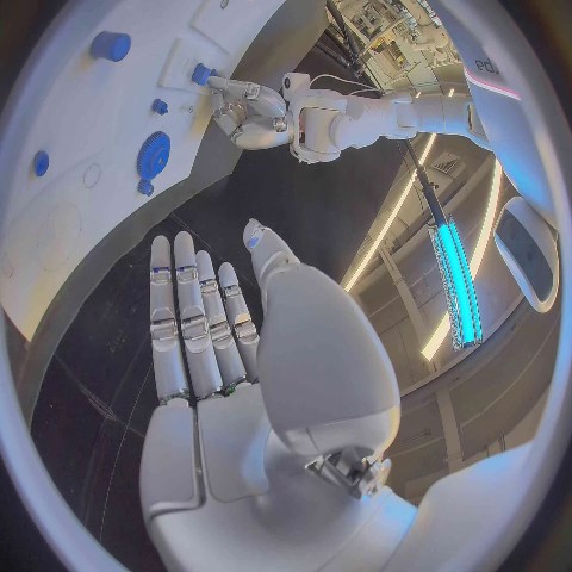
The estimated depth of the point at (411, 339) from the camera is 1.71 m.
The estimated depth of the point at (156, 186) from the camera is 0.23 m.
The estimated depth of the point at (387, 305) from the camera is 2.13 m.
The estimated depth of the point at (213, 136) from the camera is 0.32 m.
